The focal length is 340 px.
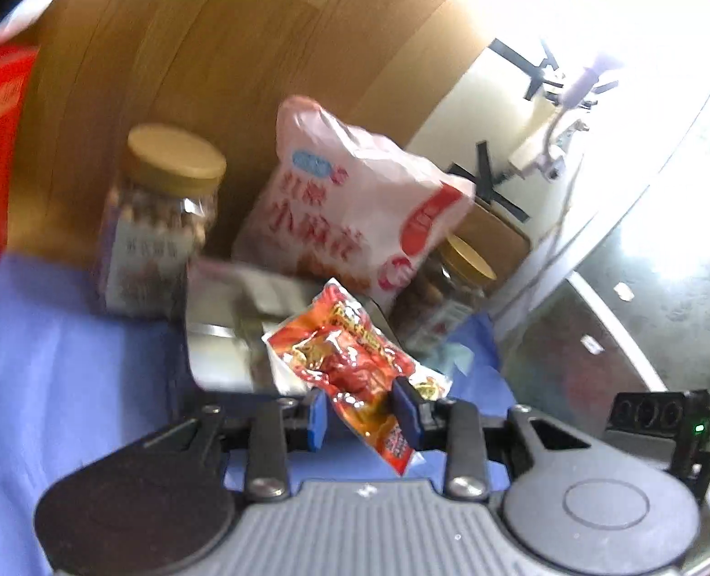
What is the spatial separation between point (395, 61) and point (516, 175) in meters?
0.25

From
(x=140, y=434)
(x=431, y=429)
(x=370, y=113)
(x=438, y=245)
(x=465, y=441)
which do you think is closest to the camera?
(x=465, y=441)

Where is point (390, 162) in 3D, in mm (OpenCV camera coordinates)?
(32, -117, 300)

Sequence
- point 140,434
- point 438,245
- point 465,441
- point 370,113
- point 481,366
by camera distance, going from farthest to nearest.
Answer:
point 481,366
point 438,245
point 370,113
point 140,434
point 465,441

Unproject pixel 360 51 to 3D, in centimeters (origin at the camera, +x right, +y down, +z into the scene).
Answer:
(0.3, -21.6, 25.6)

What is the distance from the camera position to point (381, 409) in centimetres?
14.2

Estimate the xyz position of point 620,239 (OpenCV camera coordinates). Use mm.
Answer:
(491, -100, 487)

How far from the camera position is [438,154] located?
0.38m

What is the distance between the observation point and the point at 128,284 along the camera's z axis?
22.8 centimetres

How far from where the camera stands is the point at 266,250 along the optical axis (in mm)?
310

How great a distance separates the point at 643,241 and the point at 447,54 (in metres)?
0.49

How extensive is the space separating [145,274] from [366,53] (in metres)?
0.27

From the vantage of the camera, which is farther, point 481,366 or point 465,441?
point 481,366

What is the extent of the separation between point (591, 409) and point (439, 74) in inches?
23.35

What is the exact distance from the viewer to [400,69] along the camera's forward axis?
0.28 m

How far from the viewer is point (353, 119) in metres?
0.31

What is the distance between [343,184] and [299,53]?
0.421ft

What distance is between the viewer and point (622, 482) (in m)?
0.04

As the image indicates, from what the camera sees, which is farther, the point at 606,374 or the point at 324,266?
the point at 606,374

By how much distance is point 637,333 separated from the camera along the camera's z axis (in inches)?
17.42

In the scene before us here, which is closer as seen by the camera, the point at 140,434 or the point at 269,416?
the point at 269,416

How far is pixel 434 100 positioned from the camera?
0.32 meters

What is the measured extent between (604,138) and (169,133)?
669 millimetres
